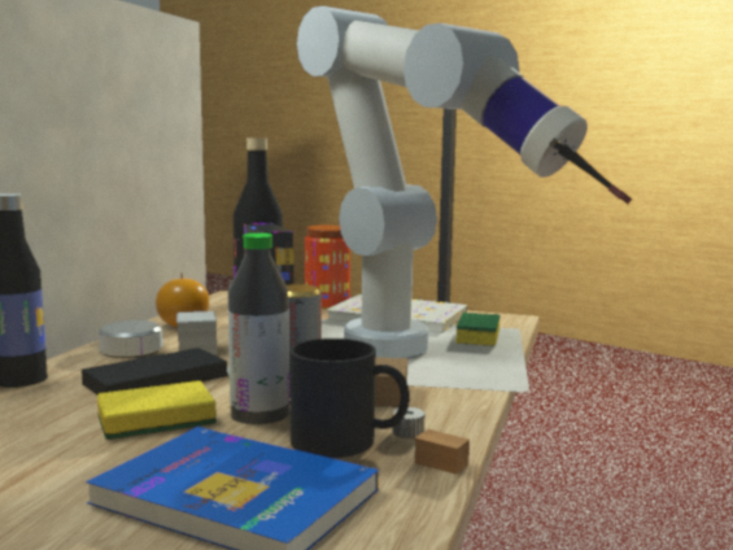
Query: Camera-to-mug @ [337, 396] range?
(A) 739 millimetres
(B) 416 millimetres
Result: (A) 739 millimetres
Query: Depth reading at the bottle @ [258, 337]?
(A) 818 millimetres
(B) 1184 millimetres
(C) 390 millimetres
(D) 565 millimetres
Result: (A) 818 millimetres
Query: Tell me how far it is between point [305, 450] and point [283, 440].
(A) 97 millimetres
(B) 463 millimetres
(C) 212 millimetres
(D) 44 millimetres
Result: (D) 44 millimetres
